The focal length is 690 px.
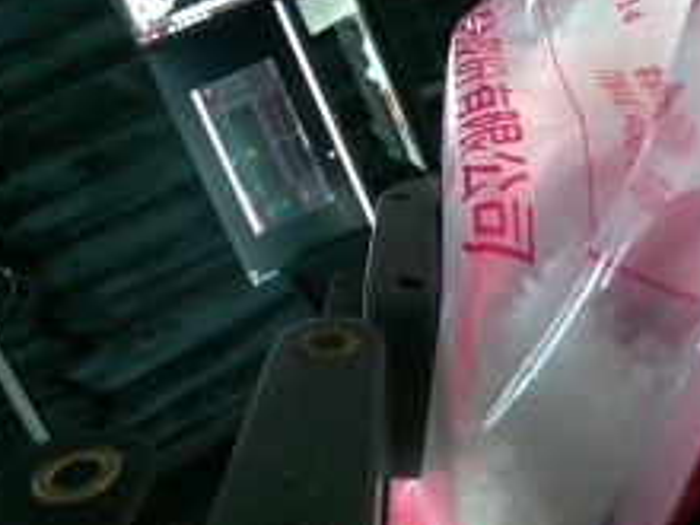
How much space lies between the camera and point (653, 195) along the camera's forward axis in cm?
6.3

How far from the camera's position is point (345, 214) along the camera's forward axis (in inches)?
72.73

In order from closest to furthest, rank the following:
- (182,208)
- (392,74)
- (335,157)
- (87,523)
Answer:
(87,523)
(392,74)
(335,157)
(182,208)

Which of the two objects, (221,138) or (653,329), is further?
(221,138)

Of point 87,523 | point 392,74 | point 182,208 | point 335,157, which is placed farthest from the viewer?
point 182,208

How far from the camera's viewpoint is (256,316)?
232.0cm

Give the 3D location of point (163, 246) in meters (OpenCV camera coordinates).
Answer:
(-0.574, -0.052, 2.279)

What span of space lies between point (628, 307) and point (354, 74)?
1747mm

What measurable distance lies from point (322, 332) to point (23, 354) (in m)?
2.530

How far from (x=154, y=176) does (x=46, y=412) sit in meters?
0.865

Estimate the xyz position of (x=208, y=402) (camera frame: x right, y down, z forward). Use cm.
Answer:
(-45.7, 46.3, 239.4)

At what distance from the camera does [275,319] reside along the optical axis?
2.320 meters

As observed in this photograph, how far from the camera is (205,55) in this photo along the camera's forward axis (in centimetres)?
176.9

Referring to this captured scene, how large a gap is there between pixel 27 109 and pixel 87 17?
33.4 cm

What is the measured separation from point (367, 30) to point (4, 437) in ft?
6.217

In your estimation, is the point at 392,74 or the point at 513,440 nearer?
the point at 513,440

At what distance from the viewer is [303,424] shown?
0.065 meters

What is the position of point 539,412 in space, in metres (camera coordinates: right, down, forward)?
(0.020, 0.016, 0.071)

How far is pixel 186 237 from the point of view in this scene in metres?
2.268

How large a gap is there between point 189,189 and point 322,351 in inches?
87.44

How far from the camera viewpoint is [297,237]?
73.69 inches

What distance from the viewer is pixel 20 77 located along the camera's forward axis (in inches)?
85.79

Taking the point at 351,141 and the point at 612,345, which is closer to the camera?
the point at 612,345
